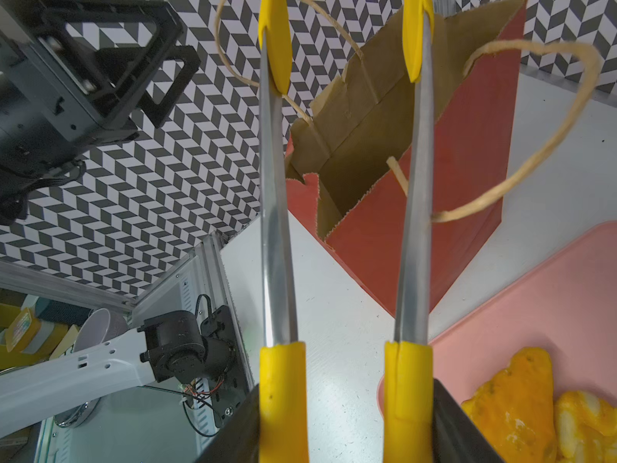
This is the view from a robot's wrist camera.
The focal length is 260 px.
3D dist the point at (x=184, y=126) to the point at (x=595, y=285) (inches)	25.5
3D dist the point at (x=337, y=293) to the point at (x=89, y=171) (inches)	18.7
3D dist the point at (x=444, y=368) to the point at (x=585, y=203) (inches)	10.9
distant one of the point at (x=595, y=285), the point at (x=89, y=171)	point at (x=89, y=171)
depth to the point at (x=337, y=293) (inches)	16.9
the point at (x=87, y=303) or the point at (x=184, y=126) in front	point at (x=184, y=126)
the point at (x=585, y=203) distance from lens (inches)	12.6
